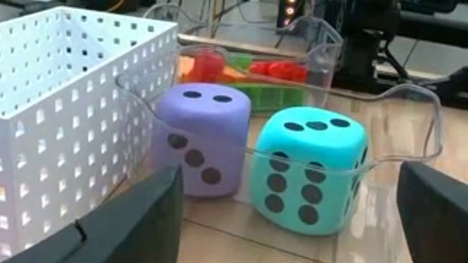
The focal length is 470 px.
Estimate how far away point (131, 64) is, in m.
0.41
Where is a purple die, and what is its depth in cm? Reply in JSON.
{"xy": [205, 110], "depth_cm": 39.3}
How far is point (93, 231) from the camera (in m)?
0.07
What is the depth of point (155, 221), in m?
0.08
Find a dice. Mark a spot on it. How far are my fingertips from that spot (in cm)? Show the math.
Where the fingertips would meet: pixel (295, 181), depth ≈ 11.0 cm
Dice: pixel (310, 140), depth ≈ 36.2 cm
Ahead = object depth − fingertip depth = 36.2 − 11.0 = 25.2 cm
Right of the fingertips ≈ 3.5 cm
Down from the fingertips ≈ 1.3 cm
Total distance = √(ahead² + right² + down²) = √(25.2² + 3.5² + 1.3²) = 25.5 cm
